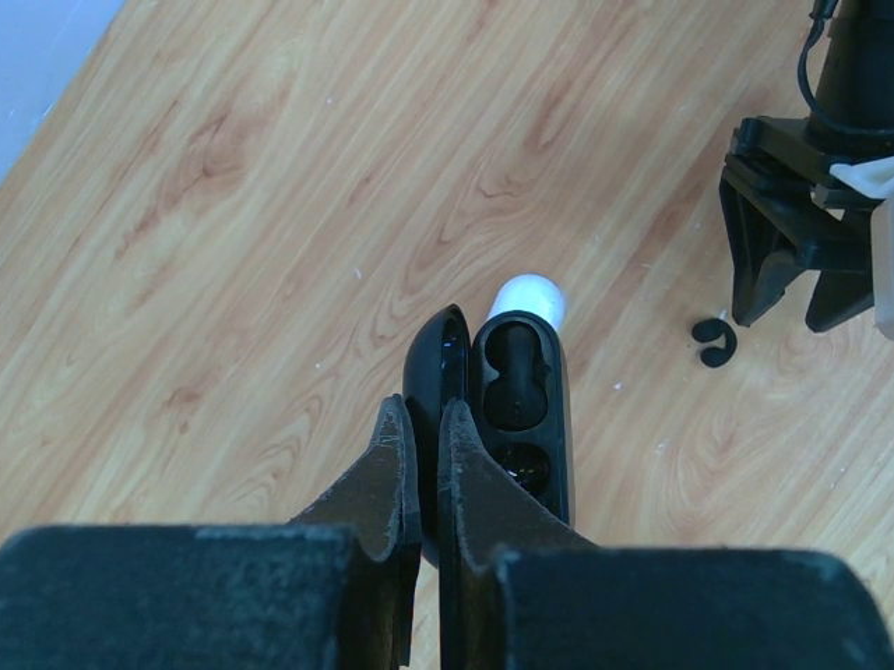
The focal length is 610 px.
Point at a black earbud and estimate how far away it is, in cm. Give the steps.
Pixel: (711, 328)
Opposite edges: (708, 318), (724, 365)
Span in pixels = sqrt((724 - 708)^2 + (365 - 318)^2) = 50 px
True span: about 2.7 cm
Depth = focal length * true span / span in pixels = 610 * 2.7 / 50 = 32.9 cm
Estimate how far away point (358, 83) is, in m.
0.412
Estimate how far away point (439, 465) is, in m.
0.102
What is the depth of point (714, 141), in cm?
35.5
